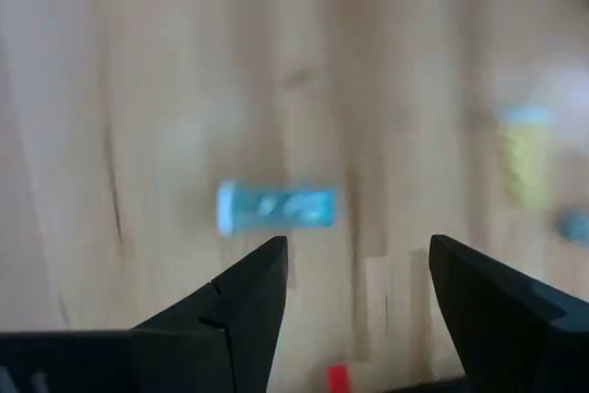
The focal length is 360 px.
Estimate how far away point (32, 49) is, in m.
0.177
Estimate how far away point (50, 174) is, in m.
0.184
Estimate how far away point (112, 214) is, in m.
0.192
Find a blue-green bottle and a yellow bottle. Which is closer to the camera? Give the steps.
Blue-green bottle: at (277, 206), depth ≈ 20.8 cm
Yellow bottle: at (520, 164), depth ≈ 23.8 cm
Comparison: 20.8 < 23.8
Closer to the camera: blue-green bottle
